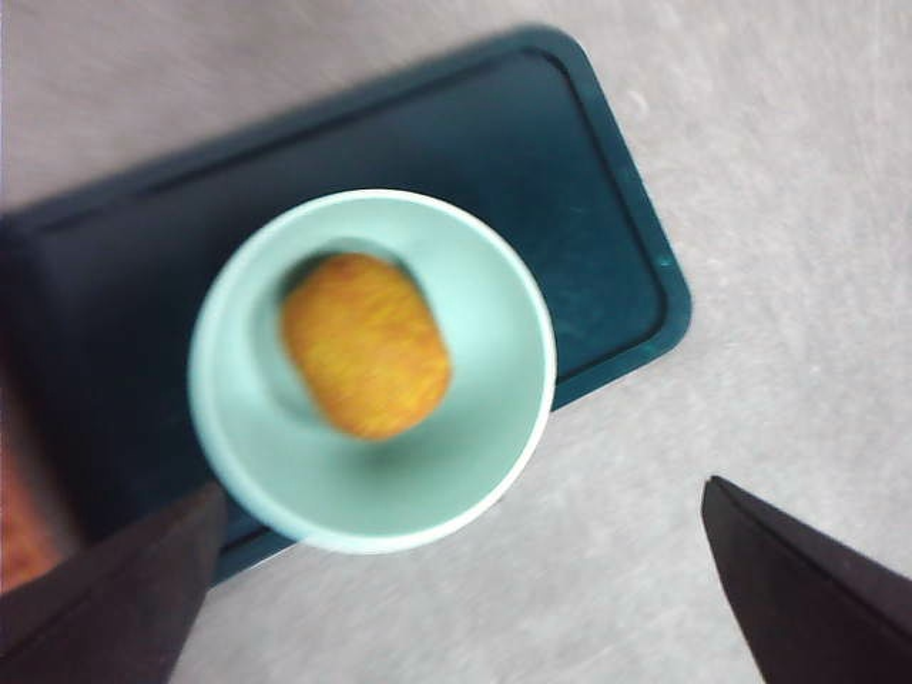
Is the breadth of the orange-brown fruit at pixel (366, 365) smaller than 0.1 m?
a: Yes
b: No
a
